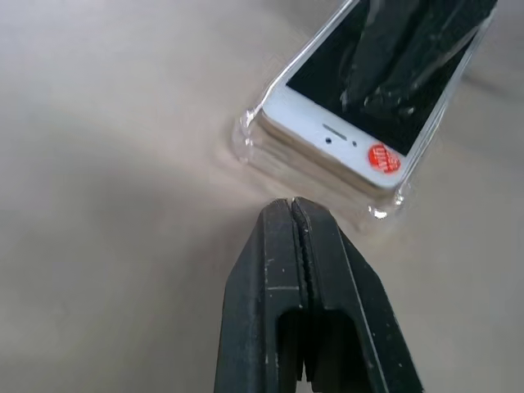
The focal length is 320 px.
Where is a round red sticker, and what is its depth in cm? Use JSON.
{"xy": [385, 161], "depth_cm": 10.9}
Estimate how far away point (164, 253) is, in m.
0.092
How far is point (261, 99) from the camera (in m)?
0.120
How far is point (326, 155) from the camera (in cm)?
10.8
